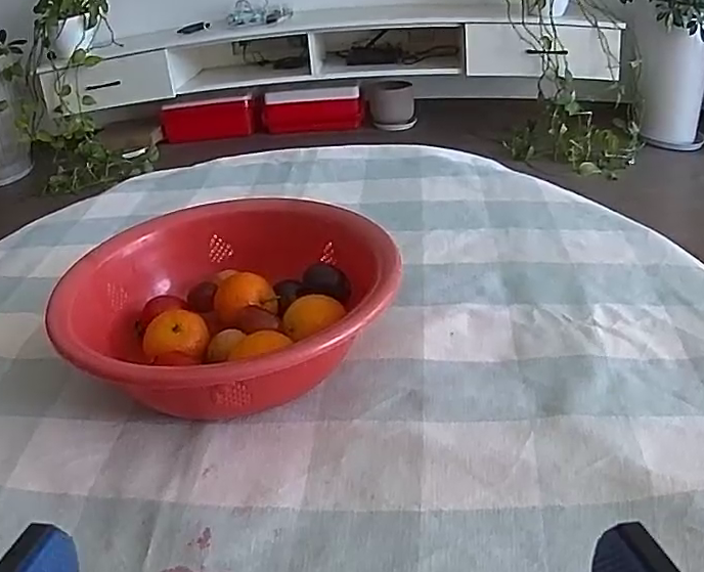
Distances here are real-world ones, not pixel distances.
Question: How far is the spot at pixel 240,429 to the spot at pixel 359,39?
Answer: It's about 7.0 feet.

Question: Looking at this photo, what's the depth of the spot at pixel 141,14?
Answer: Looks like 7.3 feet.

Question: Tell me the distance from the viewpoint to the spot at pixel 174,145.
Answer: The camera is 7.5 feet from the spot at pixel 174,145.

